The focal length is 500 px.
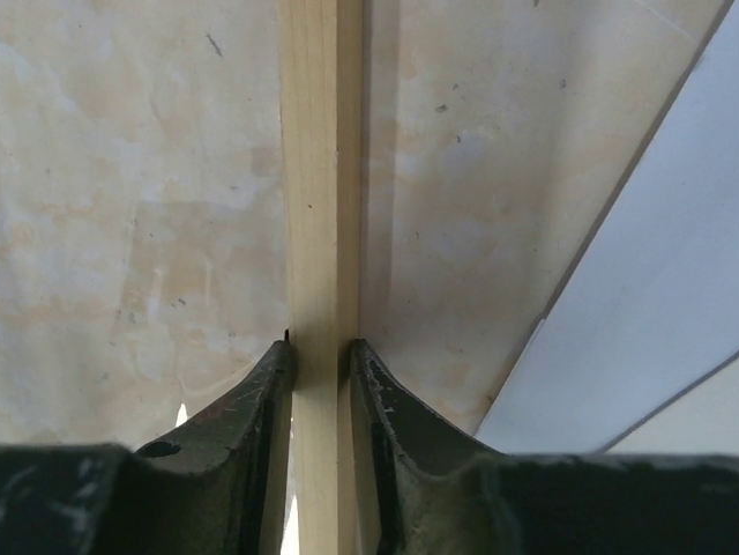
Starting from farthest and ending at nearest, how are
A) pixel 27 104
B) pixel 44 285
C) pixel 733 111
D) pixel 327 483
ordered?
pixel 44 285 → pixel 27 104 → pixel 327 483 → pixel 733 111

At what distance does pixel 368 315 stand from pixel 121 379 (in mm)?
120

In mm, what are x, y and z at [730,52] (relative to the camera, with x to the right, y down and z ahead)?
(68, -43, 99)

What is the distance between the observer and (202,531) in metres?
0.06

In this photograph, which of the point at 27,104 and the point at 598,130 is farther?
the point at 27,104

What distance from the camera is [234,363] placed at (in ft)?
0.57

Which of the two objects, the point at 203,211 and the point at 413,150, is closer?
the point at 413,150

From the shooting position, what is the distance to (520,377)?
13.6cm

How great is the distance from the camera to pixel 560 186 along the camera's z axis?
11.8cm

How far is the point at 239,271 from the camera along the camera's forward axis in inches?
6.27

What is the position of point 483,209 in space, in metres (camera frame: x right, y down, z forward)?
(0.028, -0.017, 0.126)

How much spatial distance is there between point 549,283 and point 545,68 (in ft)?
0.16

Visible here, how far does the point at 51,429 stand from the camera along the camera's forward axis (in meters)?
0.23

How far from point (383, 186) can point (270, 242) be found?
0.04m

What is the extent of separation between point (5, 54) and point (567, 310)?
0.653ft

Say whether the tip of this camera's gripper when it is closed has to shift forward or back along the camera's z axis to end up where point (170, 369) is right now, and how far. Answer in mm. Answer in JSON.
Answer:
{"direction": "forward", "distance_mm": 39}

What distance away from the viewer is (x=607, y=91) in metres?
0.11

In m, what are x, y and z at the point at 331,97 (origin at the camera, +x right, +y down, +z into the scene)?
(-0.009, -0.040, 0.112)

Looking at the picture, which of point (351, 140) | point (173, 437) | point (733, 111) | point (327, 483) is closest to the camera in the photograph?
point (173, 437)

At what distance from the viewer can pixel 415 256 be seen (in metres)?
0.14

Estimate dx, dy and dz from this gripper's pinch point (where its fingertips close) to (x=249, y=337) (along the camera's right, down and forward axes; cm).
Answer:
(-2.7, -0.1, 1.9)

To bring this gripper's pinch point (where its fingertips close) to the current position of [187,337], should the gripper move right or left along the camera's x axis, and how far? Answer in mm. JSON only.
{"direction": "left", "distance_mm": 53}

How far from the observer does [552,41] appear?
109 mm

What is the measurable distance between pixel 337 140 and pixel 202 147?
2.17 inches

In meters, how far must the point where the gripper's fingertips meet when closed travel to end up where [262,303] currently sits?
0.03

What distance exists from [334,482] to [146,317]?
0.308ft

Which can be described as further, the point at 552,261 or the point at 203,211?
the point at 203,211
